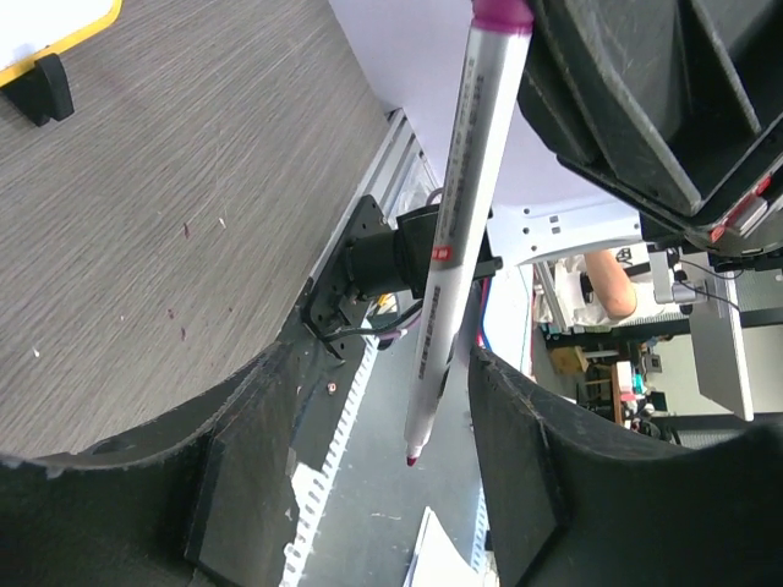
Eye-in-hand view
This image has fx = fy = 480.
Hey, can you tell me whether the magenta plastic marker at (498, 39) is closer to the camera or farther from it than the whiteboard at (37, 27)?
closer
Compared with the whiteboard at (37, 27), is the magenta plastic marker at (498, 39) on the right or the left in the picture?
right
